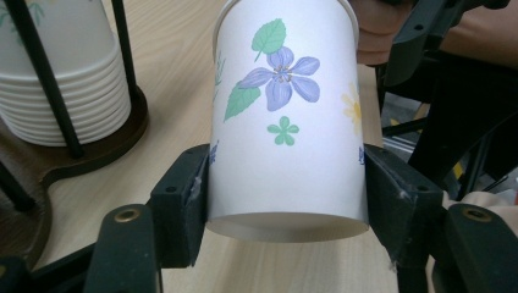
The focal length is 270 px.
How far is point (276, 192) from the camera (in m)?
0.063
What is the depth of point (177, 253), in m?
0.065
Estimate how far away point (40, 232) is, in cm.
13.4
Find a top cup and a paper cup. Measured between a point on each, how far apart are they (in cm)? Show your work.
Top cup: pixel (71, 21), depth ≈ 12.5 cm
Paper cup: pixel (286, 170), depth ≈ 6.5 cm
Difference across the image ≈ 11.6 cm
Depth difference = 12.5 - 6.5 = 6.0 cm
Distance = sqrt(difference across the image^2 + depth difference^2) = sqrt(11.6^2 + 6.0^2) = 13.1 cm
